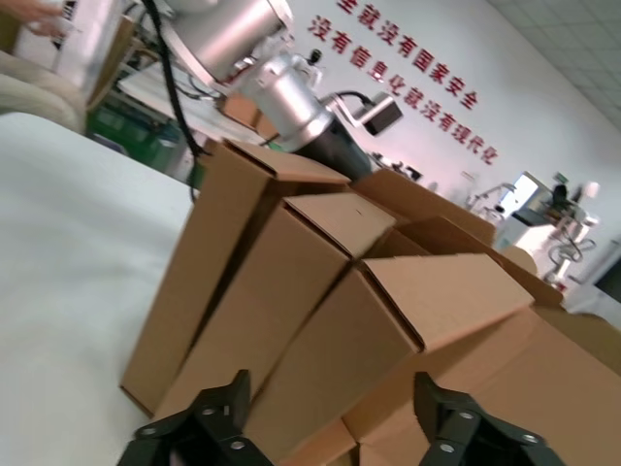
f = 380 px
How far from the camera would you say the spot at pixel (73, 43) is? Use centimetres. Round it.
148 cm
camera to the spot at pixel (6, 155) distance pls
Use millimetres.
522 mm
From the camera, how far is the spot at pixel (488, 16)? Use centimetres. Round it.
510 cm
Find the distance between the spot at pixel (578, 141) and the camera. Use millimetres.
5874 mm
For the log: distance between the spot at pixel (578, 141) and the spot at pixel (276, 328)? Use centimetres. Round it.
719 cm
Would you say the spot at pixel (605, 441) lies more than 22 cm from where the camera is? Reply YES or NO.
YES
